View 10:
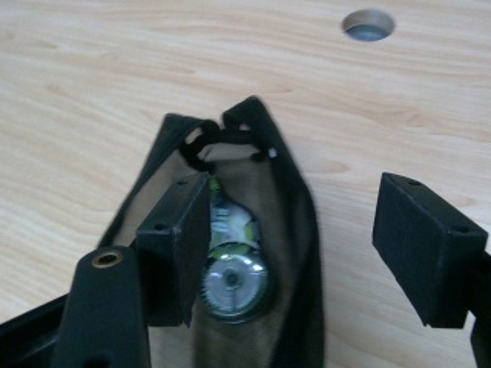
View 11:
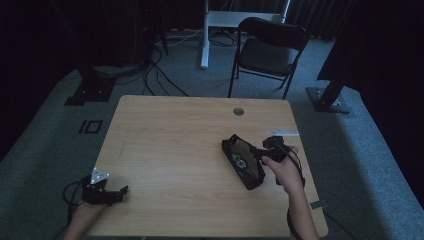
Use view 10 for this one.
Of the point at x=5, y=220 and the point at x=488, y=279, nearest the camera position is the point at x=488, y=279.
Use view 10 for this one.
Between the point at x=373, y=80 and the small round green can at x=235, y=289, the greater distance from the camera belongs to the point at x=373, y=80.
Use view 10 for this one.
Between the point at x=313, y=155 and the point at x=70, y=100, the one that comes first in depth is the point at x=313, y=155.
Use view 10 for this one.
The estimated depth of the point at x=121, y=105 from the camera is 313 millimeters.
